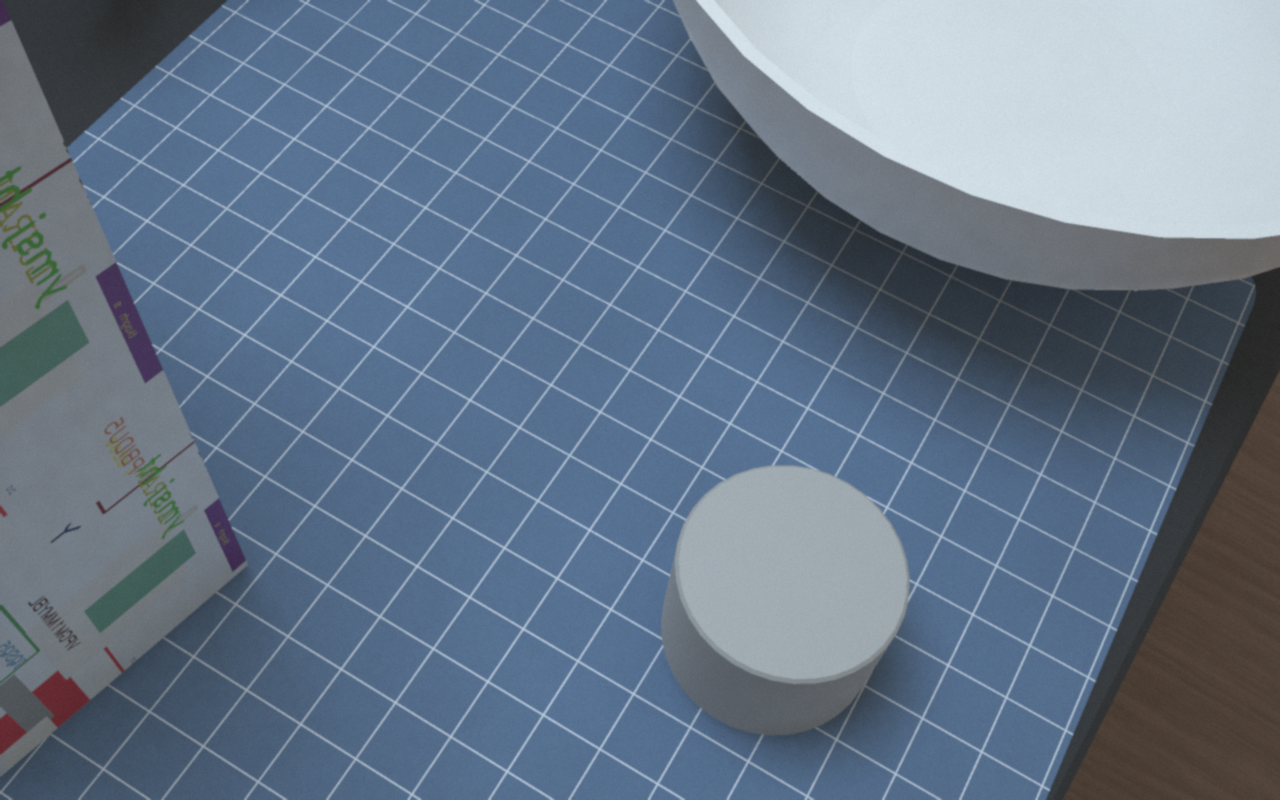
The real-world width of the cylinder @ (782, 598) is close to 0.040 m.
